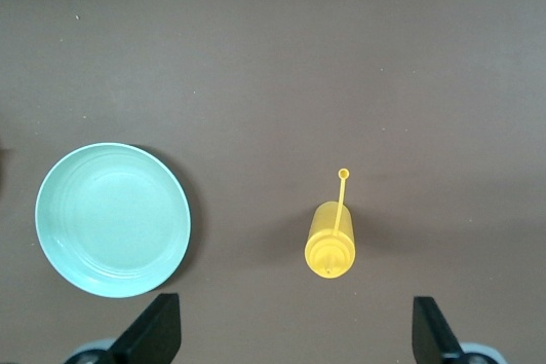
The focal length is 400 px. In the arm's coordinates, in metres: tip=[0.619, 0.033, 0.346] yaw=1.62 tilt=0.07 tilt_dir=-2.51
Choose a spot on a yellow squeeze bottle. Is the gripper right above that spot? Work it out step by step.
Yellow squeeze bottle: at (330, 241)
Spot straight below the gripper: (325, 191)
Error right in the image: about 0.010 m
Error up in the image: about -0.027 m
Image right, in the arm's axes = (cos(yaw), sin(yaw)) = (cos(1.62), sin(1.62)) = (-0.049, 0.999)
Image up, in the arm's axes = (-sin(yaw), cos(yaw)) = (-0.999, -0.049)
Move = error right * image right + error up * image up = 0.010 * (-0.049, 0.999) + (-0.027) * (-0.999, -0.049) = (0.026, 0.011) m
Goal = tip + move = (0.619, 0.033) + (0.026, 0.011) = (0.645, 0.044) m
Distance to move = sqrt(0.026^2 + 0.011^2) = 0.028 m
Lined up (within 0.02 m)? 0.028 >= 0.02, so no
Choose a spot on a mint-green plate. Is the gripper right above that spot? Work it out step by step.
Mint-green plate: at (112, 209)
Spot straight below the gripper: (325, 191)
Error right in the image: about -0.277 m
Error up in the image: about -0.021 m
Image right, in the arm's axes = (cos(yaw), sin(yaw)) = (cos(1.62), sin(1.62)) = (-0.049, 0.999)
Image up, in the arm's axes = (-sin(yaw), cos(yaw)) = (-0.999, -0.049)
Move = error right * image right + error up * image up = -0.277 * (-0.049, 0.999) + (-0.021) * (-0.999, -0.049) = (0.035, -0.276) m
Goal = tip + move = (0.619, 0.033) + (0.035, -0.276) = (0.654, -0.243) m
Distance to move = sqrt(0.035^2 + (-0.276)^2) = 0.278 m
Lined up (within 0.02 m)? 0.278 >= 0.02, so no
